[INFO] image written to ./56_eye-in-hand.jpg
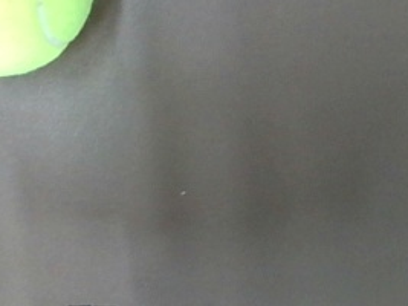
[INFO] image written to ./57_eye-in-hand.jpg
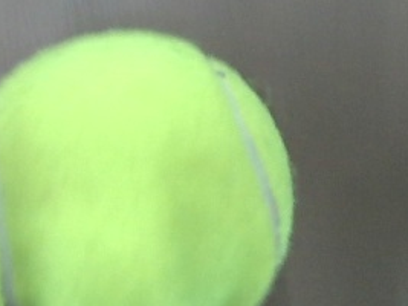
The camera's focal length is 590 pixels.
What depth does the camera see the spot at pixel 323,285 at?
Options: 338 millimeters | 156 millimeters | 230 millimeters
156 millimeters
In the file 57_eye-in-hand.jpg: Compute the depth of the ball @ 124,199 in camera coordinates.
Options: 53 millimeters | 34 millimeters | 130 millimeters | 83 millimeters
130 millimeters
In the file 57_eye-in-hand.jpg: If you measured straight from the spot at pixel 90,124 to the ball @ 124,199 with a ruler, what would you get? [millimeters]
18 millimeters
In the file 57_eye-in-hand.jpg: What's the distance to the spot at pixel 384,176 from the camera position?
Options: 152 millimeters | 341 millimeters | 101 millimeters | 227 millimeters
152 millimeters
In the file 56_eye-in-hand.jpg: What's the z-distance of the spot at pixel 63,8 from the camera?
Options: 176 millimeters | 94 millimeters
176 millimeters
